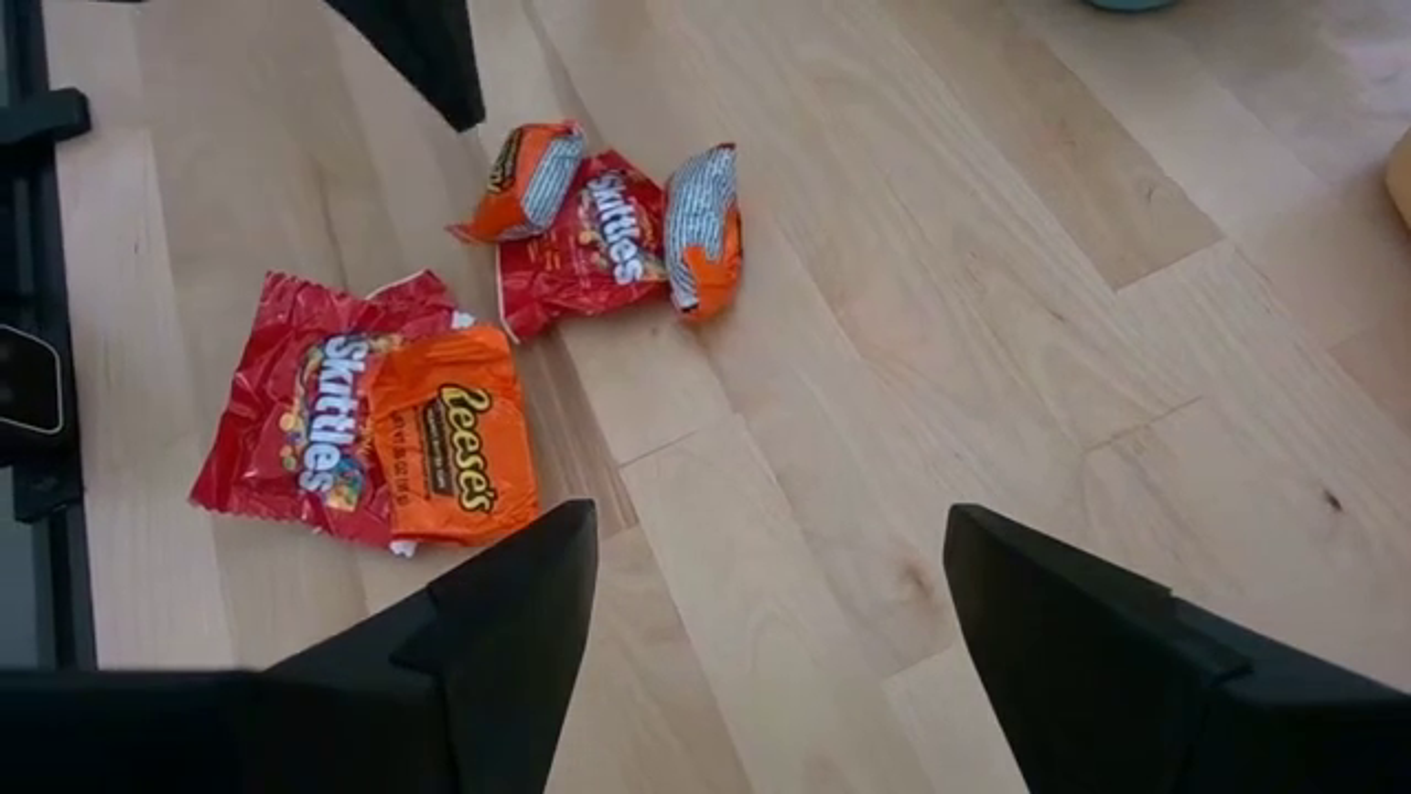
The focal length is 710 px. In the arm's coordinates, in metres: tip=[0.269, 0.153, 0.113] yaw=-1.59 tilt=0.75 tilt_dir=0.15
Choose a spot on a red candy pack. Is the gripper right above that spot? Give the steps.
Red candy pack: at (292, 470)
Going straight down, the gripper lands at: (806, 602)
Gap right in the image ≈ -0.164 m
Gap up in the image ≈ 0.041 m
Image right, in the arm's axes = (cos(yaw), sin(yaw)) = (cos(-1.59), sin(-1.59)) = (-0.019, -1.000)
Image up, in the arm's axes = (-sin(yaw), cos(yaw)) = (1.000, -0.019)
Move = gap right × image right + gap up × image up = -0.164 × (-0.019, -1.000) + 0.041 × (1.000, -0.019) = (0.044, 0.163) m
New position = tip + move = (0.269, 0.153) + (0.044, 0.163) = (0.313, 0.316) m
Length of the move = √(0.044² + 0.163²) = 0.169 m
Lined up (within 0.02 m)? 0.169 ≥ 0.02, so no
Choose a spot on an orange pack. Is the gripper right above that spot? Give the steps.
Orange pack: at (444, 384)
Going straight down, the gripper lands at: (806, 602)
Gap right in the image ≈ -0.113 m
Gap up in the image ≈ 0.068 m
Image right, in the arm's axes = (cos(yaw), sin(yaw)) = (cos(-1.59), sin(-1.59)) = (-0.019, -1.000)
Image up, in the arm's axes = (-sin(yaw), cos(yaw)) = (1.000, -0.019)
Move = gap right × image right + gap up × image up = -0.113 × (-0.019, -1.000) + 0.068 × (1.000, -0.019) = (0.070, 0.112) m
New position = tip + move = (0.269, 0.153) + (0.070, 0.112) = (0.339, 0.265) m
Length of the move = √(0.070² + 0.112²) = 0.132 m
Lined up (within 0.02 m)? 0.132 ≥ 0.02, so no
